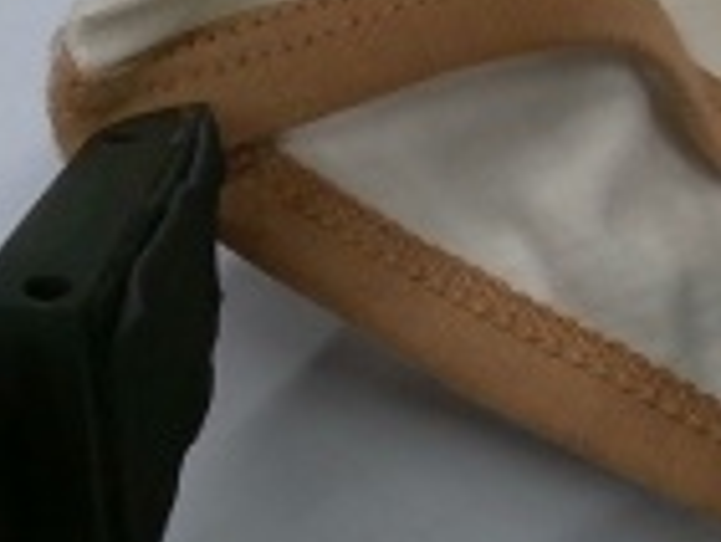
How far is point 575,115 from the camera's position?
109 mm

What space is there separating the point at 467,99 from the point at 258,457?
42 mm

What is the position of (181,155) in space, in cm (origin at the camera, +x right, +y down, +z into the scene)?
(-1.5, -1.0, 9.1)

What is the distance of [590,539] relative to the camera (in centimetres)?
10.9

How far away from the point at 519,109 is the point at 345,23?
2.0cm

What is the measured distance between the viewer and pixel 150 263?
0.079m

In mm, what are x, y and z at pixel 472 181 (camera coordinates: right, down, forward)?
(11, -9, 107)

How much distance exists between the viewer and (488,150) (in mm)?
108

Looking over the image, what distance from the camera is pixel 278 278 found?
0.105 metres

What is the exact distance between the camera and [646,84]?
0.358 ft

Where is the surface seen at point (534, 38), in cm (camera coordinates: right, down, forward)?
(1.6, -2.2, 10.3)

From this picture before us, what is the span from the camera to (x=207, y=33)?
104 millimetres

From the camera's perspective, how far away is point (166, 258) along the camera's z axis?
0.082 meters

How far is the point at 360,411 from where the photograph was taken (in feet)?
0.382

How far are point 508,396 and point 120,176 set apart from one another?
0.137 feet

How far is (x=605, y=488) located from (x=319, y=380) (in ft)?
0.101

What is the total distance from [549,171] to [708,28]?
0.024m

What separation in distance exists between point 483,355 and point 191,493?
3.5 centimetres
